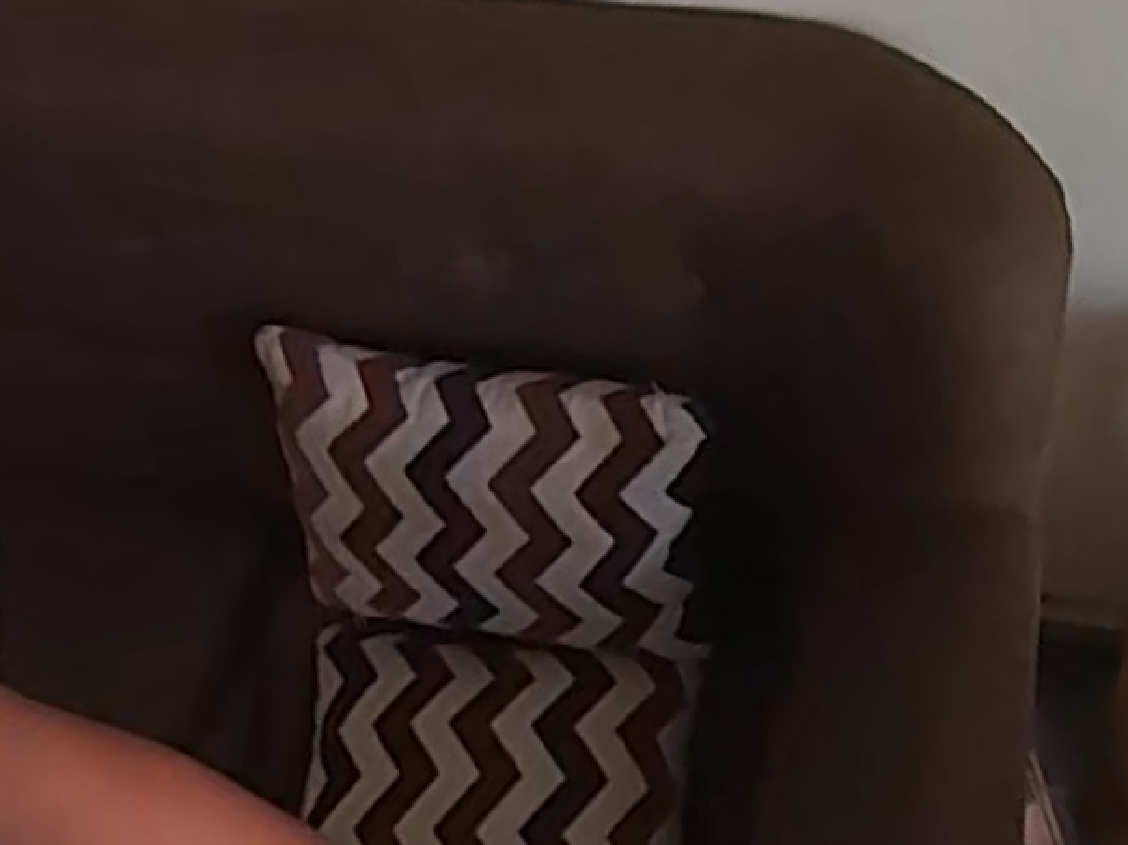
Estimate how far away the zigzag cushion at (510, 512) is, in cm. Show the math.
Edges: (264, 370), (708, 439)
Physical span ≈ 35.5 cm
Span in the image = √((708 − 264)² + (439 − 370)²) = 449 px
Focal length ≈ 1360 px
Depth = focal length × physical span ÷ span in the image = 1360 × 35.5 ÷ 449 = 107.5 cm
